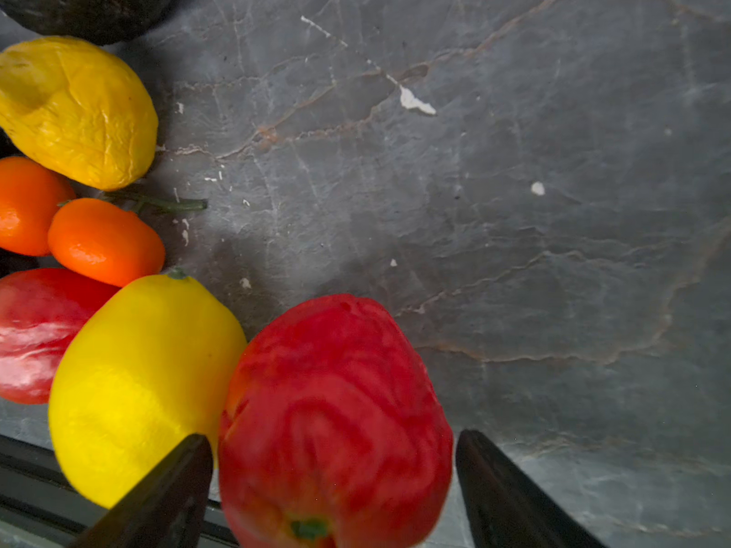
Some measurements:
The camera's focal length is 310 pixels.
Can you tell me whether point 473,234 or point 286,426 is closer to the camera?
point 286,426

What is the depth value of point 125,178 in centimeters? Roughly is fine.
12 centimetres

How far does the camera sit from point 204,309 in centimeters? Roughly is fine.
11 centimetres

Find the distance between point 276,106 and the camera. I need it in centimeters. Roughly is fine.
13 centimetres

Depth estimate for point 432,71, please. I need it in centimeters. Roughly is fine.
12 centimetres

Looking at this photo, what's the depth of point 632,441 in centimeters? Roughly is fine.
12 centimetres

